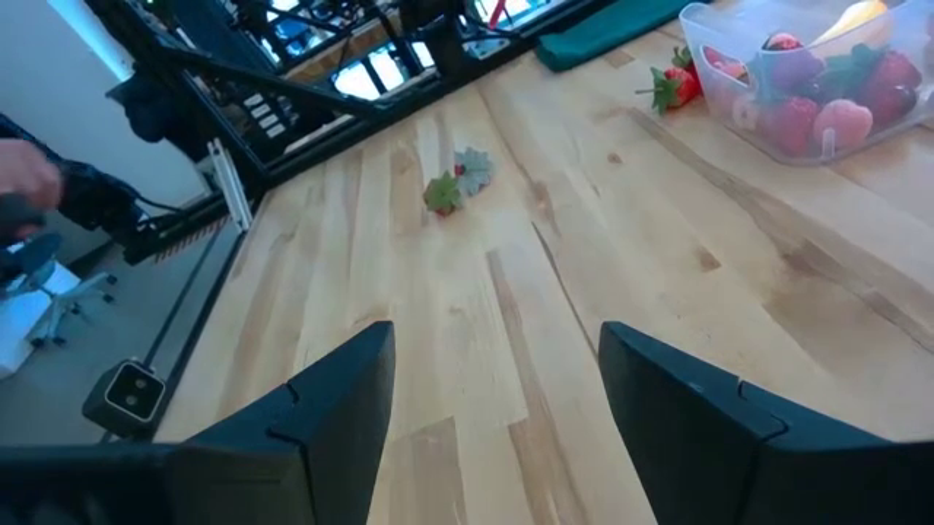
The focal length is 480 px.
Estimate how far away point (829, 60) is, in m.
0.244
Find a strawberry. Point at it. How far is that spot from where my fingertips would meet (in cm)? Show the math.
Where the fingertips would meet: at (513, 343), depth ~ 10.9 cm
Strawberry: at (441, 194), depth ~ 43.4 cm
Ahead = object depth - fingertip depth = 43.4 - 10.9 = 32.5 cm
Right of the fingertips ~ -3.4 cm
Down from the fingertips ~ -8.0 cm
Straight-line distance = sqrt(ahead**2 + right**2 + down**2) = sqrt(32.5**2 + (-3.4)**2 + (-8.0)**2) = 33.6 cm
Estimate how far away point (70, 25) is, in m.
2.906
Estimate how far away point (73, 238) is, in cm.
350.1
